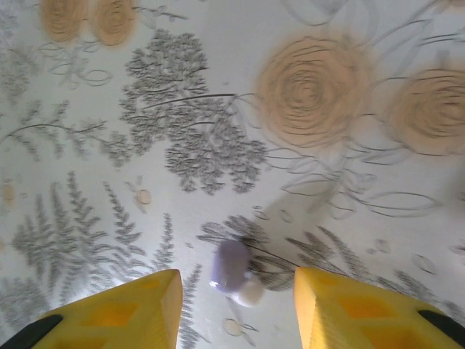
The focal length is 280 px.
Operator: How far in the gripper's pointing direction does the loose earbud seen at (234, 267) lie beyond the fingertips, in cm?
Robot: For the fingertips to be even with the loose earbud seen at (234, 267), the arm must advance 1.6 cm.
